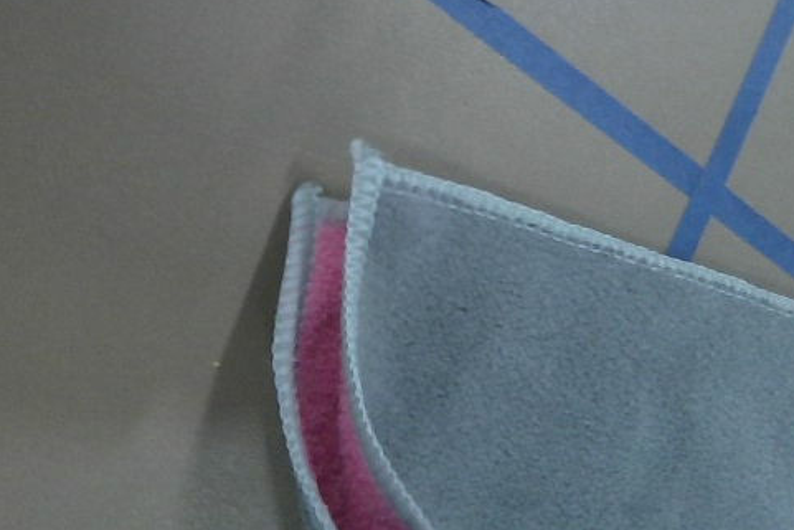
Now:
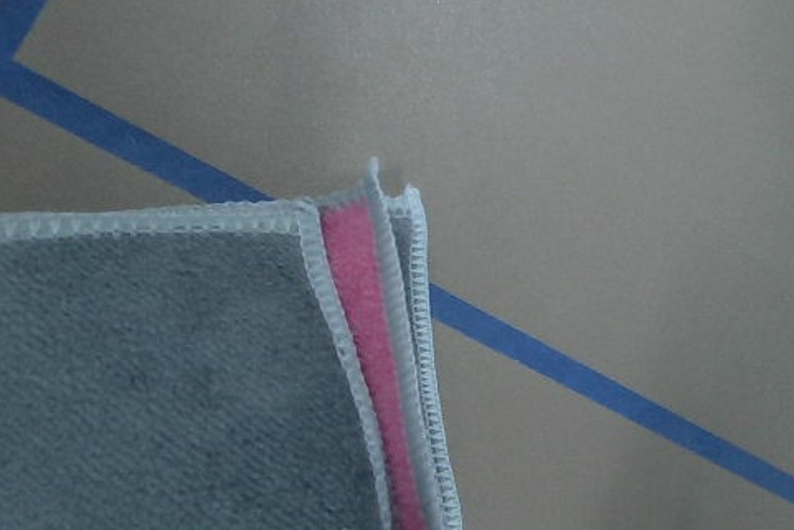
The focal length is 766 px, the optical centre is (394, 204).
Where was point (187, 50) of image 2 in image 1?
out of view
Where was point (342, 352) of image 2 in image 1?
out of view
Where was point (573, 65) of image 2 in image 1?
out of view
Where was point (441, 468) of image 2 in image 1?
out of view
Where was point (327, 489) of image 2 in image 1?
out of view
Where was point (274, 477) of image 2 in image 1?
out of view
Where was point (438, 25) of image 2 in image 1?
out of view
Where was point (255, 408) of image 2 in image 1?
out of view
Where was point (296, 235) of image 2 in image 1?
out of view
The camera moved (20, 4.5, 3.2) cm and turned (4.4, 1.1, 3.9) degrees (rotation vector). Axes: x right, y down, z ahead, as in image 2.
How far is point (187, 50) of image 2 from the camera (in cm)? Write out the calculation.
In image 1: out of view, so can't triangulate
Estimated depth ≈ 22.5 cm
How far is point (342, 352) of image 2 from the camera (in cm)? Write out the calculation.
In image 1: out of view, so can't triangulate
Estimated depth ≈ 19.6 cm
